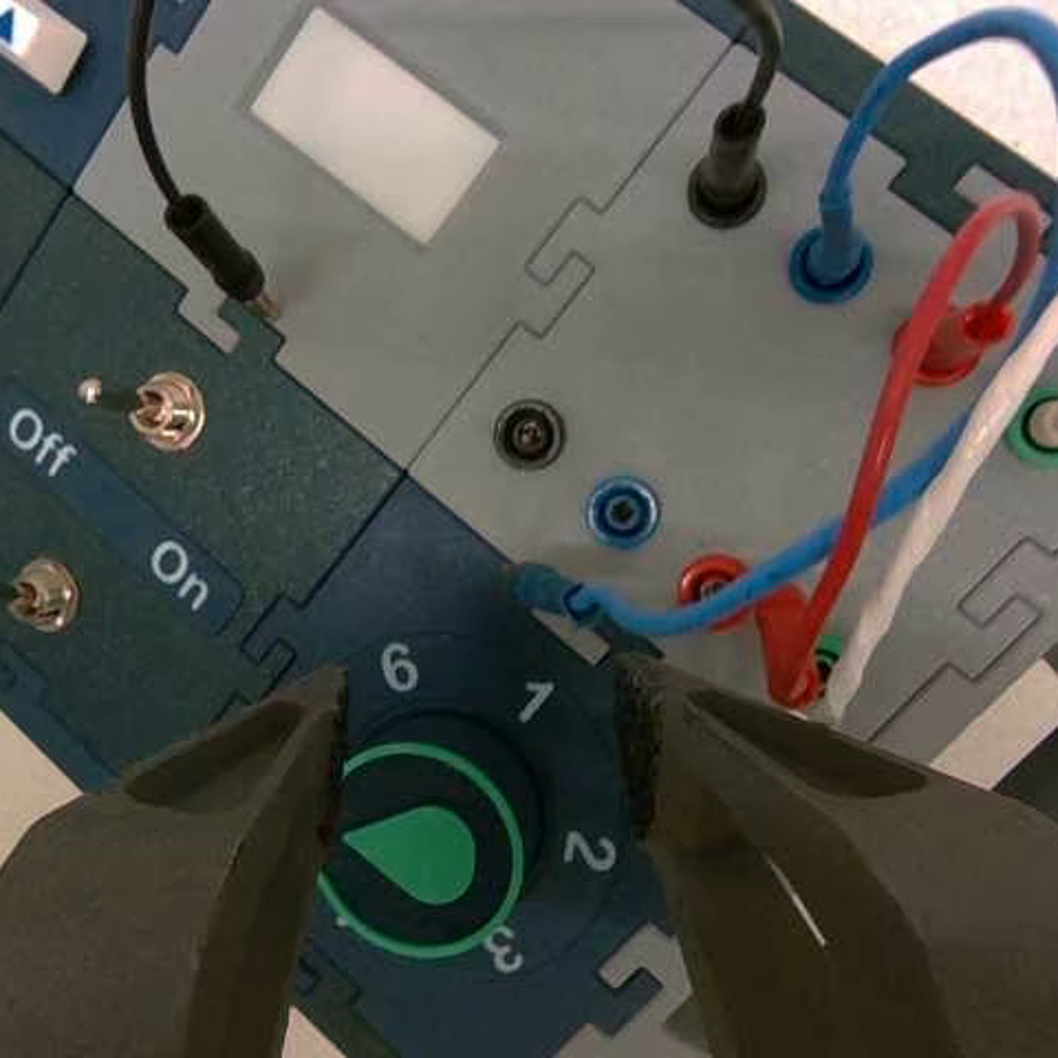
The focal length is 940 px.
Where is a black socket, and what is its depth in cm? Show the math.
Pixel: (530, 428)
Edges: (494, 434), (565, 434)
Apparent size = 565 − 494 = 71 px
Real size ≈ 1.4 cm
Distance from the camera = focal length × real size ÷ apparent size = 940 × 1.4 ÷ 71 = 18.5 cm
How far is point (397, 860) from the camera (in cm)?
17.4
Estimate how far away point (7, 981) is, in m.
0.068
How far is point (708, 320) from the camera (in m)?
0.170
